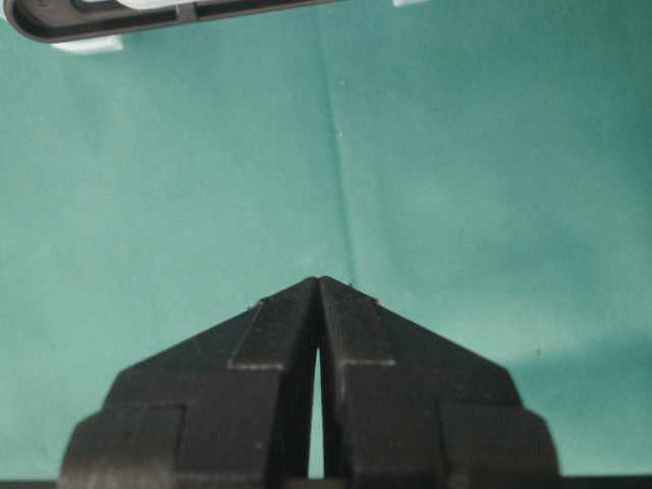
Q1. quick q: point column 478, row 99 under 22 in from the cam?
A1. Yes

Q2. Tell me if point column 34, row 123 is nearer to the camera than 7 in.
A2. No

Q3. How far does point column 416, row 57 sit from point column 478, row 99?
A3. Roughly 1.4 in.

